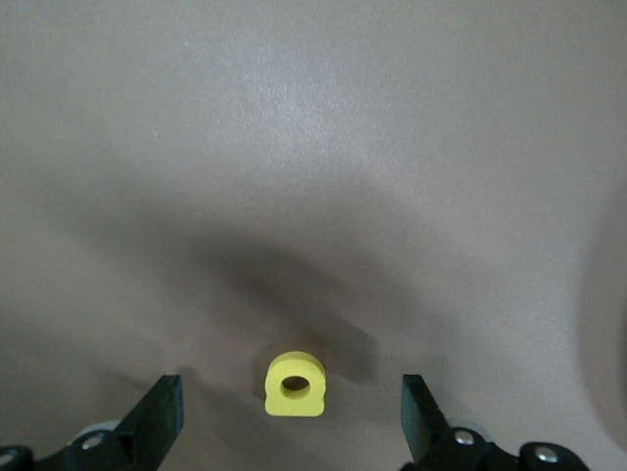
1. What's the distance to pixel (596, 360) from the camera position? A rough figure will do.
About 16cm from the camera.
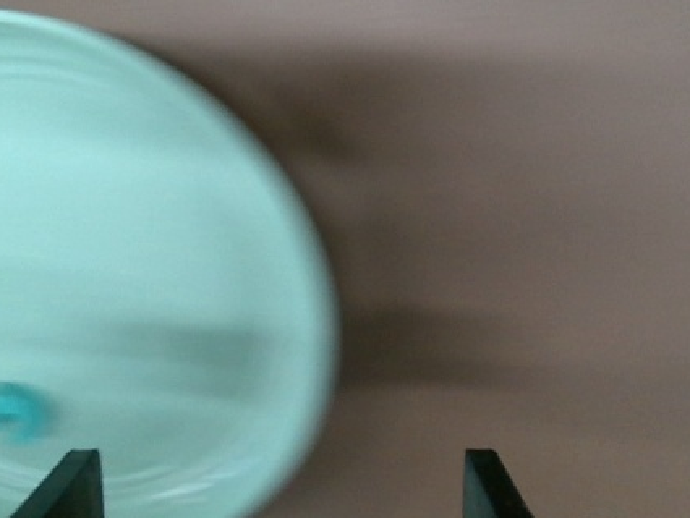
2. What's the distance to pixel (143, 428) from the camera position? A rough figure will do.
About 23cm from the camera.
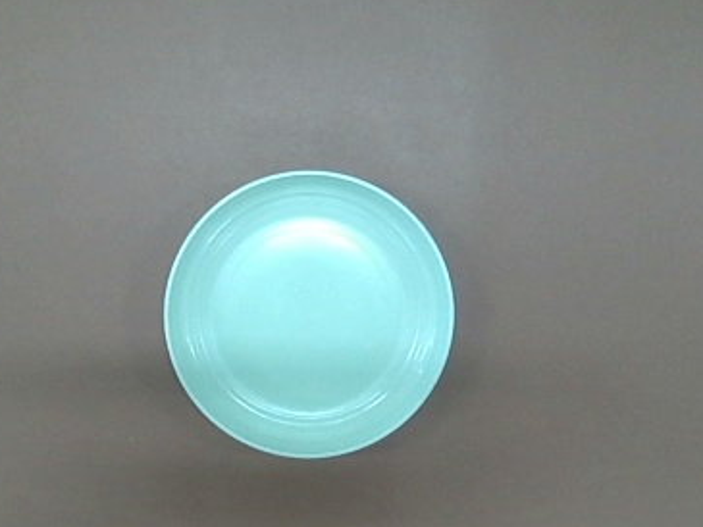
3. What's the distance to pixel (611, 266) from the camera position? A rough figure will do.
About 55cm from the camera.
